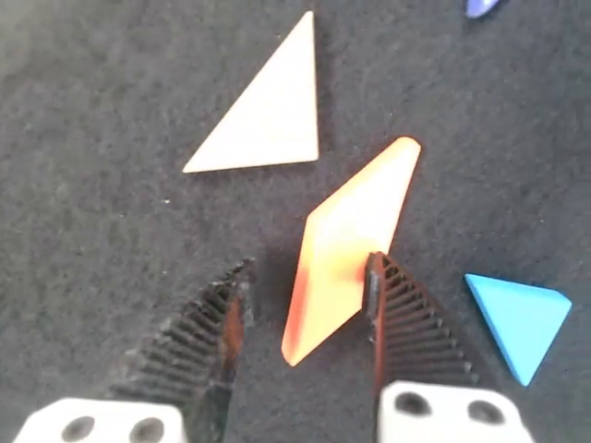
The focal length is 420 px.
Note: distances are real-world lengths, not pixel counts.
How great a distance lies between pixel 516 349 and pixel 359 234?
73 mm

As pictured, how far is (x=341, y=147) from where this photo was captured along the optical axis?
0.119 m

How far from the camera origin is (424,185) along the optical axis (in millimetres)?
125

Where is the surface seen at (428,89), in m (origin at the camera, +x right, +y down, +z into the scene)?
(0.038, -0.035, 0.116)

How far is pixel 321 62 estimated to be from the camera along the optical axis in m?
0.111

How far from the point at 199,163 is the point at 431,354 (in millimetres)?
73

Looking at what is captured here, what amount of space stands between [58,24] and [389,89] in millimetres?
86

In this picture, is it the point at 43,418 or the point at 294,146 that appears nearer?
the point at 43,418

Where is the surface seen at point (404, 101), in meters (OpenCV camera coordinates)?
(0.032, -0.032, 0.116)

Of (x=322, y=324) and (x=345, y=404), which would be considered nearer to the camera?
(x=322, y=324)

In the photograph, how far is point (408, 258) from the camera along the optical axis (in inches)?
5.26

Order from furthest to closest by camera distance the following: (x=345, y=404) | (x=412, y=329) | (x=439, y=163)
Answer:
(x=345, y=404) → (x=439, y=163) → (x=412, y=329)

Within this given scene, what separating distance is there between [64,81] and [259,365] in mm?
105

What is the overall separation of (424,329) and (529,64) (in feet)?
0.264

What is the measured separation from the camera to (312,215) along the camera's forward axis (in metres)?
0.118

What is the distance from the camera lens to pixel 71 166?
0.117m

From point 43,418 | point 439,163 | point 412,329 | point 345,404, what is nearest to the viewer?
point 43,418

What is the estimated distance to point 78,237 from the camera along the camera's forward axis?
12.4cm

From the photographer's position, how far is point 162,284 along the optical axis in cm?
13.1

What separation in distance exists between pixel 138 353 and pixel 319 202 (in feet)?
0.210

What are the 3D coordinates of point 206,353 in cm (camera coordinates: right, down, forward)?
(-1.8, 3.0, 9.0)

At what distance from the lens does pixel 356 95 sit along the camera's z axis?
0.376 ft
